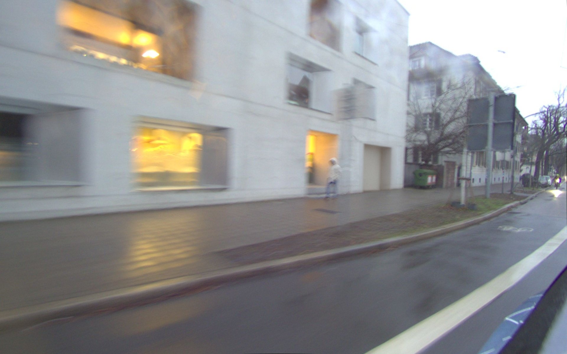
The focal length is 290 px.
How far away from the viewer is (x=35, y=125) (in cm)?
723

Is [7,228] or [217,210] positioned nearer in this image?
[7,228]

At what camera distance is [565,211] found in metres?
12.2

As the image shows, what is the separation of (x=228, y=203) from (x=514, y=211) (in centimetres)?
1173

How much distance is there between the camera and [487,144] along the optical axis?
17402mm

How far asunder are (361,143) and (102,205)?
43.7 ft

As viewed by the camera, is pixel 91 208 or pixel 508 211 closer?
pixel 91 208

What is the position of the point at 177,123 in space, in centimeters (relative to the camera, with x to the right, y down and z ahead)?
(-326, -154, 941)

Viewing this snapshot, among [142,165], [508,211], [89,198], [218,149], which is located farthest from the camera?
[508,211]

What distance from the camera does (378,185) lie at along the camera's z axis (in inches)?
729

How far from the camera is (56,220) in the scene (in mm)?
6938

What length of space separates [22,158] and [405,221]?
397 inches

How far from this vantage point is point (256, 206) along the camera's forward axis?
1021 centimetres

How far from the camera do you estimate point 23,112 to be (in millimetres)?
7028

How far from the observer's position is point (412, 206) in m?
11.9

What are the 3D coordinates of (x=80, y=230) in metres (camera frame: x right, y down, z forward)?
(-4.17, 1.14, 6.12)

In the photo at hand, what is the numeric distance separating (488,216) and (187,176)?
34.5 feet

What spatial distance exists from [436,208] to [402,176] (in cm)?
994

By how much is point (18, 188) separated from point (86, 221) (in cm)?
154

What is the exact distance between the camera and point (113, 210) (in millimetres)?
8041

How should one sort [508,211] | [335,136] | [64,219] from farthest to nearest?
[335,136] → [508,211] → [64,219]

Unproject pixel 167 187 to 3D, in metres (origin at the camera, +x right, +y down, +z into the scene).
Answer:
(-3.56, 0.43, 9.29)

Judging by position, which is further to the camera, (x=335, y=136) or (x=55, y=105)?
(x=335, y=136)
